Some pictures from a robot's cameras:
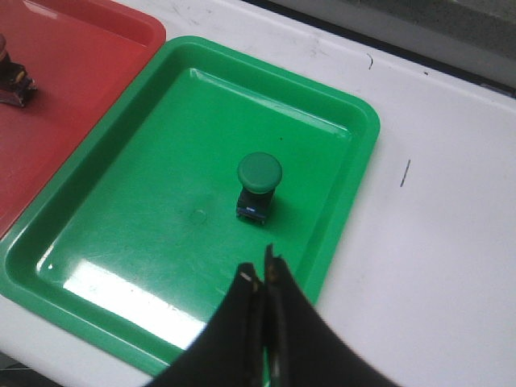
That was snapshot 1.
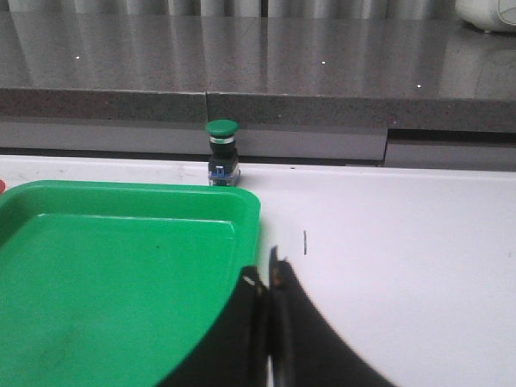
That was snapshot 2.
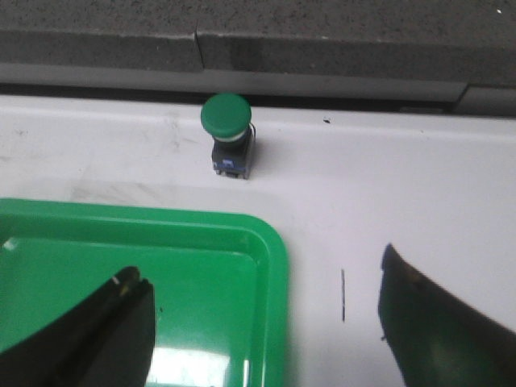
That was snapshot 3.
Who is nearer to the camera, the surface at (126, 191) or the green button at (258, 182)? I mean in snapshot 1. It's the green button at (258, 182).
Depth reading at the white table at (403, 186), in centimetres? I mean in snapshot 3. Estimated at 34.8 centimetres.
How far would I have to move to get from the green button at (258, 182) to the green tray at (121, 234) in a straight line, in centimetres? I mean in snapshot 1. They're about 14.3 centimetres apart.
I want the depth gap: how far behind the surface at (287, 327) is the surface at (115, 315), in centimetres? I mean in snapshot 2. That's about 24.8 centimetres.
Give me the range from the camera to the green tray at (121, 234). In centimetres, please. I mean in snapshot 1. 37.1 centimetres or so.
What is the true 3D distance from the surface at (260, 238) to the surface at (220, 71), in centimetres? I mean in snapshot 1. Best guess: 20.8 centimetres.
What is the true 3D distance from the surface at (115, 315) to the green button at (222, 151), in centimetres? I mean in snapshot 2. Just about 21.6 centimetres.
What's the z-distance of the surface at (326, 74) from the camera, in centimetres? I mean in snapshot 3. I'd estimate 33.3 centimetres.
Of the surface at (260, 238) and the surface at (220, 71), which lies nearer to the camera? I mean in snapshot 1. Pretty sure it's the surface at (260, 238).
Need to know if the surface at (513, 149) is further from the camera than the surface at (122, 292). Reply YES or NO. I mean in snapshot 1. YES
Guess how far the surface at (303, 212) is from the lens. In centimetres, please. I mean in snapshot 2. Approximately 46.0 centimetres.
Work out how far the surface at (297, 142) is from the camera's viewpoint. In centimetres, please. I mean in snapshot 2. I'd estimate 55.3 centimetres.
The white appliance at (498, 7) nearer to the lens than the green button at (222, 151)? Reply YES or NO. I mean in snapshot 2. NO
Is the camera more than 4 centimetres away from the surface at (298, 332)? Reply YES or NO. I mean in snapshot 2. YES
